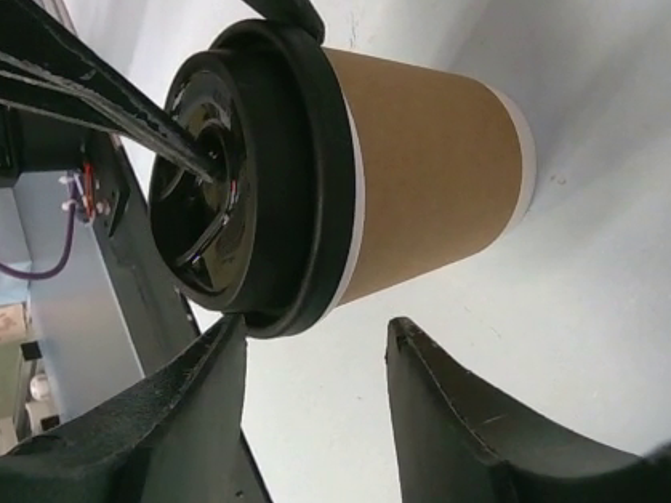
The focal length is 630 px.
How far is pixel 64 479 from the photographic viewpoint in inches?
1.77

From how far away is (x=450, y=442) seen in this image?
7.7 centimetres

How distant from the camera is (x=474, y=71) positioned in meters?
0.230

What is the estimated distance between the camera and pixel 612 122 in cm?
19.1

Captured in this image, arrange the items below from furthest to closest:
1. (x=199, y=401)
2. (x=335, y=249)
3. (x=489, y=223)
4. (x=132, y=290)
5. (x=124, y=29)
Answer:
(x=132, y=290), (x=124, y=29), (x=489, y=223), (x=335, y=249), (x=199, y=401)

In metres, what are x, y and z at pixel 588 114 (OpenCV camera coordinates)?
(0.079, -0.043, 0.197)

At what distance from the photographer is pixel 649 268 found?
18.8 centimetres

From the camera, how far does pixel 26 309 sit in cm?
95.6

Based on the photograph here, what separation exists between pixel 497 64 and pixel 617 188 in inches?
2.44

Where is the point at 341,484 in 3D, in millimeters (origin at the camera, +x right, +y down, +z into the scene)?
(3, 124, 333)

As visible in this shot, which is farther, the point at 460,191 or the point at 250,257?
the point at 460,191

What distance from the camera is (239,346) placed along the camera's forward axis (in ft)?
0.431

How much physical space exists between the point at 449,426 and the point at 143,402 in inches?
1.73

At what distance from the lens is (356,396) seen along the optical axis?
312 millimetres

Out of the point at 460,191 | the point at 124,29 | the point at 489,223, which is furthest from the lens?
the point at 124,29

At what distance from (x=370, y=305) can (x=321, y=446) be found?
0.099m

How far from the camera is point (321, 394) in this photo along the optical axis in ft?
1.107

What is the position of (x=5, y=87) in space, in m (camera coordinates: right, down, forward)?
(-0.093, -0.046, 0.175)

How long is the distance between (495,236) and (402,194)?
0.222 feet

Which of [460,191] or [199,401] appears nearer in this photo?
[199,401]

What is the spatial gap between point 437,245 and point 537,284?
0.179ft

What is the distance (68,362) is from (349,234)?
73.4 centimetres

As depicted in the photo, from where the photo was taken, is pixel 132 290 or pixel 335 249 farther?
pixel 132 290
